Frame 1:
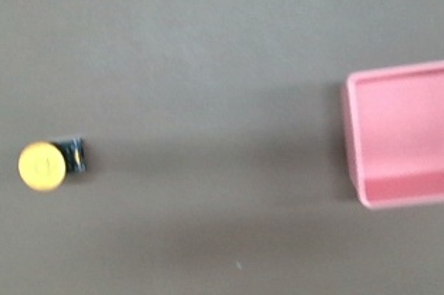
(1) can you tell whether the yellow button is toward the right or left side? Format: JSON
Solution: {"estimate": "left"}
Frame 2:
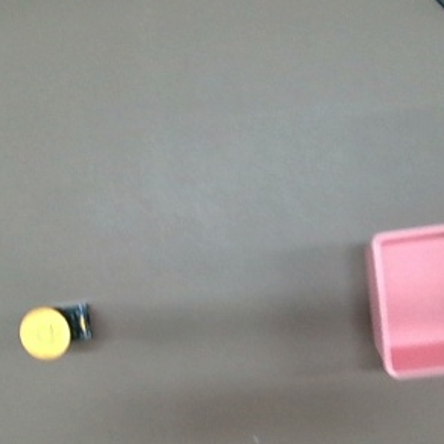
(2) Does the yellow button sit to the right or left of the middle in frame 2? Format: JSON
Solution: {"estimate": "left"}
